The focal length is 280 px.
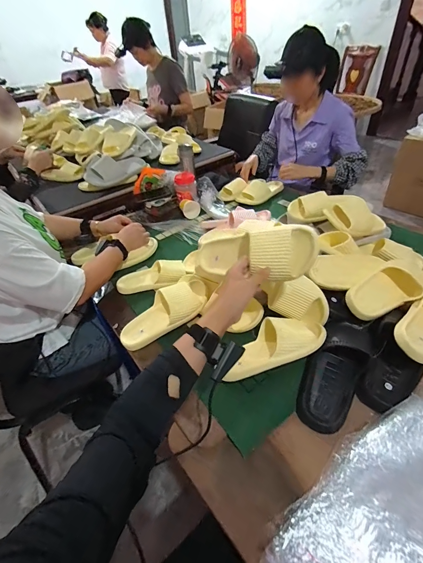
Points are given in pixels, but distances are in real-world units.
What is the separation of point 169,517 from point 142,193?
1172 millimetres

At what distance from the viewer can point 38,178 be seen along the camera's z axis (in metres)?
1.21

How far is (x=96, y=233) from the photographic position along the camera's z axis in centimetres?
97.0

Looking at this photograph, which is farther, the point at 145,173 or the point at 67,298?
the point at 145,173

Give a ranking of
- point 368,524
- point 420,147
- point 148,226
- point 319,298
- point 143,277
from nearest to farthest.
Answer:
1. point 368,524
2. point 319,298
3. point 143,277
4. point 148,226
5. point 420,147

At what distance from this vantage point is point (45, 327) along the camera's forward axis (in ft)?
2.61

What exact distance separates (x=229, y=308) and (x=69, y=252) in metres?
0.73

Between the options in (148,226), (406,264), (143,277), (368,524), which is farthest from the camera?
(148,226)

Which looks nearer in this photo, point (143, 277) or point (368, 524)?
point (368, 524)

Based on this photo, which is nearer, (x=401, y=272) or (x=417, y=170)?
(x=401, y=272)

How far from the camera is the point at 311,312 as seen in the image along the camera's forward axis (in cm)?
62.7

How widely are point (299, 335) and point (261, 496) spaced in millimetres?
283

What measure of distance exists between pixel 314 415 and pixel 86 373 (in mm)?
693

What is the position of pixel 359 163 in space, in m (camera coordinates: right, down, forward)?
(0.594, -0.475, 1.126)

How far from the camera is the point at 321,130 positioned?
3.769ft

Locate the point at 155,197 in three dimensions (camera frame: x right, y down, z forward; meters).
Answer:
(-0.236, -0.351, 1.180)

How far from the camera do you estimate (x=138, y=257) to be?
0.92 meters

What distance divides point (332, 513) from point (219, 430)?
0.21m

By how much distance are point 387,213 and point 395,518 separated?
194.3cm

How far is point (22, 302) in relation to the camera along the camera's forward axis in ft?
2.32

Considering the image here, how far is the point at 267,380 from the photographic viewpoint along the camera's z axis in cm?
57.9

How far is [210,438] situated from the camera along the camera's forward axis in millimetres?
513

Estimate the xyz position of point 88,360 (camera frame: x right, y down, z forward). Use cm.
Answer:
(-38.9, 25.0, 88.6)
